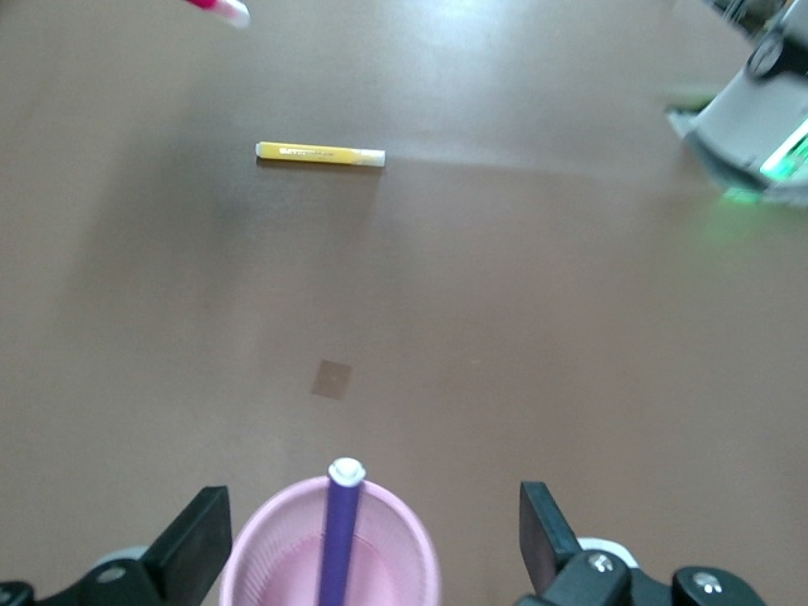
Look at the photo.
Find the gripper displacement, left-right and up-down in the camera view, that aligns it with the yellow pen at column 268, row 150.

139 mm left, then 198 mm up

how far do I still have to push forward to be even with the yellow pen

372 mm

